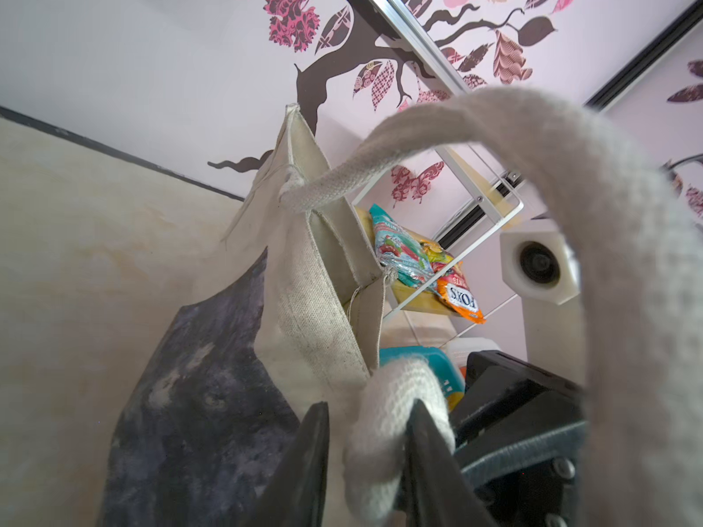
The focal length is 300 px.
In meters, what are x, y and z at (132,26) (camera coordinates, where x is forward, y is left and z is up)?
(0.402, 0.297, 0.302)

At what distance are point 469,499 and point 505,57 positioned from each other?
76.4 cm

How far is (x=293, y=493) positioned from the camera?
0.209 feet

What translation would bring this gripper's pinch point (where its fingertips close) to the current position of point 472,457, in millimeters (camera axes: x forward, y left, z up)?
(12, -40, -19)

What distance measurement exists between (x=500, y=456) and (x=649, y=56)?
1022 mm

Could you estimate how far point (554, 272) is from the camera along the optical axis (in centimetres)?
13.0

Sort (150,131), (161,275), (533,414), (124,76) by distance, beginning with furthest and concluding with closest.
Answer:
(150,131)
(124,76)
(161,275)
(533,414)

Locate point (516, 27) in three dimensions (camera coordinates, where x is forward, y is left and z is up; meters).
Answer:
(0.554, -0.328, 0.439)

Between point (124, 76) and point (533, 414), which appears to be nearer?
point (533, 414)

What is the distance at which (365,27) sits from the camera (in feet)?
1.59

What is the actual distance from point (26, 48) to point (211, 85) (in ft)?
0.69

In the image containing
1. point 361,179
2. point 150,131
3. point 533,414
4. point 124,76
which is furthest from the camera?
point 150,131

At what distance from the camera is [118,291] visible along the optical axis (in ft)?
1.18

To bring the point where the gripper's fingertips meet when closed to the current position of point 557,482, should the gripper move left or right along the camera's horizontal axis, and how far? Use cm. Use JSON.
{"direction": "right", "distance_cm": 7.9}

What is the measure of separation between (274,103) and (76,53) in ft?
0.87

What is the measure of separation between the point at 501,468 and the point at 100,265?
0.44 meters

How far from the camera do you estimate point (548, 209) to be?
0.190 ft

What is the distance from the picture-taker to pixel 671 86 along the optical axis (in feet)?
2.11

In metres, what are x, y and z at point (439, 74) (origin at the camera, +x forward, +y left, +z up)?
(0.538, -0.167, 0.336)

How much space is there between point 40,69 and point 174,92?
151 millimetres

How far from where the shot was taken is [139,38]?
0.41 meters

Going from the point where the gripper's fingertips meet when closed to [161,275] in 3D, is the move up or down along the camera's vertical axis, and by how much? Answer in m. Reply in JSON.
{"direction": "up", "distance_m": 0.033}

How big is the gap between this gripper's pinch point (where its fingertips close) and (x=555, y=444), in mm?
76

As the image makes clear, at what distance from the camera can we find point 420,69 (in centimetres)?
56.9

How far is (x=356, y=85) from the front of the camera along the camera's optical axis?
1.830 feet

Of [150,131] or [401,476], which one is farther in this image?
[150,131]

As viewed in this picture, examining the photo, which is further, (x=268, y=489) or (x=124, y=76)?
(x=124, y=76)
